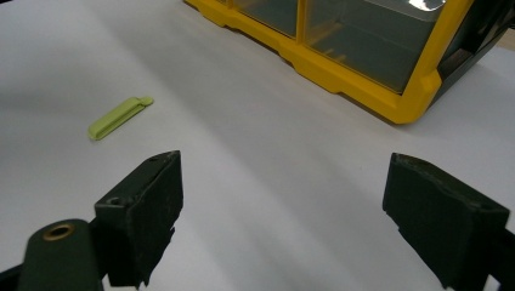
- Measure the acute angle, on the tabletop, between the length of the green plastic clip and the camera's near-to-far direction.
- 43°.
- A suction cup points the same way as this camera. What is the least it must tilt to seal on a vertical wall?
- 52°.
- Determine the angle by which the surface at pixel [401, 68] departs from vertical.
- 2°.
